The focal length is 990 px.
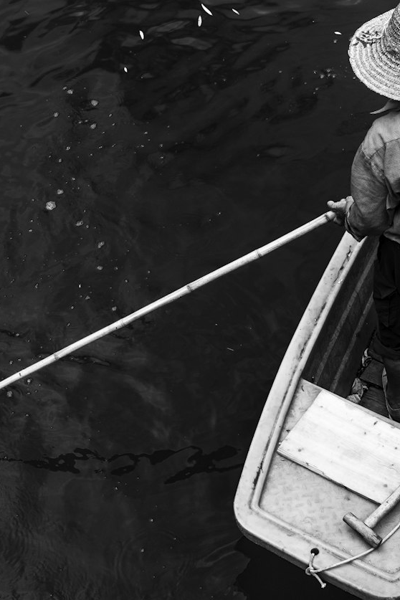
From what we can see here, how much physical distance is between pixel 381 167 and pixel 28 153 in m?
3.46

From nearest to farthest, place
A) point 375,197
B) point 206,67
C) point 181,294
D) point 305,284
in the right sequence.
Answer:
point 375,197
point 181,294
point 305,284
point 206,67

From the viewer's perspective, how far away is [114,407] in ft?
19.6

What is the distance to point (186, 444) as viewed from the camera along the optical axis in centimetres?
578

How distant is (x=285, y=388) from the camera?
5.10 meters

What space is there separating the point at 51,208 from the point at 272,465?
280cm

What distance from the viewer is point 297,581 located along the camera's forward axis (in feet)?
17.1

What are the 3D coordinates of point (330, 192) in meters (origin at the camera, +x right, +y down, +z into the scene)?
(0.92, -0.76, 6.95)

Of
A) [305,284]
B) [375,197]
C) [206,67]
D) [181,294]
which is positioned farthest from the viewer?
[206,67]

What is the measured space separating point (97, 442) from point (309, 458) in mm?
1461

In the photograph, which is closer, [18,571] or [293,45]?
[18,571]

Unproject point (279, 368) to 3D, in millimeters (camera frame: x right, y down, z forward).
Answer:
(428, 369, 5299)

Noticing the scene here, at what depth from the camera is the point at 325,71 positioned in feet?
24.9

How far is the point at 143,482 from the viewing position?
18.5 ft

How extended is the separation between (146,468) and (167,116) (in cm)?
286

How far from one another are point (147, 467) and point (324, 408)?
121cm

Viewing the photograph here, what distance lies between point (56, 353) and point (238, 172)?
213cm

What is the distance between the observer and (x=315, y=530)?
4694 mm

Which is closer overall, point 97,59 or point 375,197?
point 375,197

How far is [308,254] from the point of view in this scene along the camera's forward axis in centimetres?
661

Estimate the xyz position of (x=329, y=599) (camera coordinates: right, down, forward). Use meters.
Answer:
(0.67, 1.56, 5.17)

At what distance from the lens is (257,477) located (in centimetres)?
481

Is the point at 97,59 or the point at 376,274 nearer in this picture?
the point at 376,274
